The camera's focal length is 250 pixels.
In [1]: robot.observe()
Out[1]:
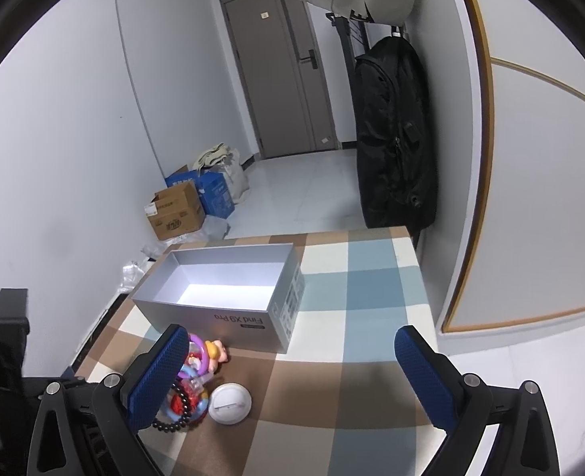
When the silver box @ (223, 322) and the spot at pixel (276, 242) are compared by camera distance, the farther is the spot at pixel (276, 242).
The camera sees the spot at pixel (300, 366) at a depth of 8.0 inches.
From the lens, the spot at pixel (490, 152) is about 9.8 inches away.
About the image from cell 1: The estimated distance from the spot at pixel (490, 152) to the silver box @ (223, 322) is 15.7 inches.
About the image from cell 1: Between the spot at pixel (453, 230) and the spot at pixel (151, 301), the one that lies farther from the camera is the spot at pixel (453, 230).
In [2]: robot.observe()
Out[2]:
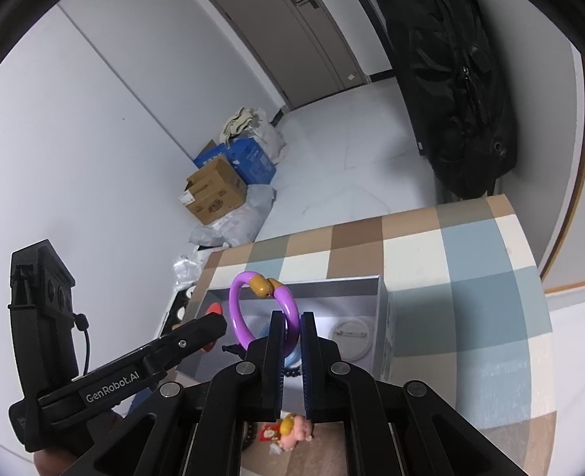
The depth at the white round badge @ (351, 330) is 8.0 inches.
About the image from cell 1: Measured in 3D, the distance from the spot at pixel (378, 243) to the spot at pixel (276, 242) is 6.3 inches.
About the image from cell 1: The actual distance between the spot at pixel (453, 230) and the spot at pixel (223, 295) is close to 15.8 inches.
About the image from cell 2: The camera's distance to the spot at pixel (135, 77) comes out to 37.6 inches.
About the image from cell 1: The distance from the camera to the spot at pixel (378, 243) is 13.0 inches.
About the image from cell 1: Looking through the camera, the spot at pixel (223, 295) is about 12.1 inches away.
